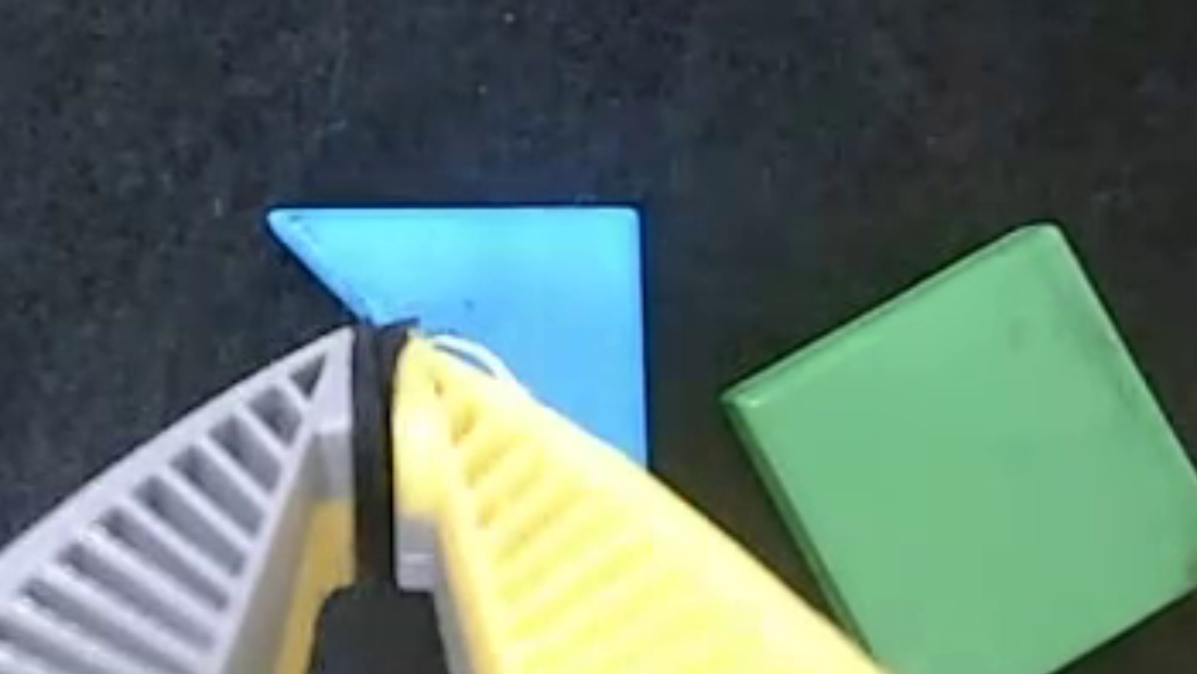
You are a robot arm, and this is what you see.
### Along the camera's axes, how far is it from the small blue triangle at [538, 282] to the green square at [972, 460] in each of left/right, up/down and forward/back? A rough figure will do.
0.04 m to the right, 0.02 m down and 0.00 m forward

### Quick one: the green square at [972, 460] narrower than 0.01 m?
No

